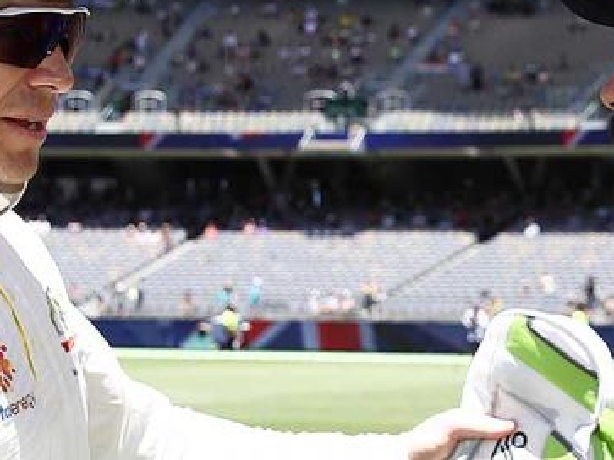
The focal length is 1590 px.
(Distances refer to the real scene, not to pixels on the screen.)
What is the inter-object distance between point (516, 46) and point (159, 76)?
1257 cm

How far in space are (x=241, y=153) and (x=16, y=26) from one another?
48.7 metres

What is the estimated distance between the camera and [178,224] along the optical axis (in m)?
53.5

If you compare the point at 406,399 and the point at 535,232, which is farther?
the point at 535,232

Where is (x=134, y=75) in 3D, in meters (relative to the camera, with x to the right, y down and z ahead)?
(-6.04, -5.43, 56.83)

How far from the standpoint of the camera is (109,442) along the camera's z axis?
392 centimetres

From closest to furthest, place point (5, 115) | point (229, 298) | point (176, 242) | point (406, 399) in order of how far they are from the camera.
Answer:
point (5, 115) < point (406, 399) < point (229, 298) < point (176, 242)

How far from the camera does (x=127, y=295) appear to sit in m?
44.5

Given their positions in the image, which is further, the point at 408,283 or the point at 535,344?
the point at 408,283

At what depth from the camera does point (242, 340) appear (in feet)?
136

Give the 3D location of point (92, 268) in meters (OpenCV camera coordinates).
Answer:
(-6.57, 1.18, 49.38)

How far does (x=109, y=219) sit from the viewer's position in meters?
54.3

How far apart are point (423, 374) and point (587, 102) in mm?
20981

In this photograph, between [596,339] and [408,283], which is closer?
[596,339]

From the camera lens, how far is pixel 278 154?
51.8 m

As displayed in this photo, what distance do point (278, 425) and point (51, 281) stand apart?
50.7 feet

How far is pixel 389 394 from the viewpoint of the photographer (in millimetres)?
24292

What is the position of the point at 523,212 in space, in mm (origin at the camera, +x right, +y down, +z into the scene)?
(6857, -568, 50222)

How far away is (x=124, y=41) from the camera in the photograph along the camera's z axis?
58680 mm

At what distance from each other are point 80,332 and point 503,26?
5340cm

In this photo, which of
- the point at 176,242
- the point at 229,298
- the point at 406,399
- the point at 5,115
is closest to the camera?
the point at 5,115

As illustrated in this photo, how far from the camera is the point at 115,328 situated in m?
42.7

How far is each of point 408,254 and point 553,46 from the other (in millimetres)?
10908
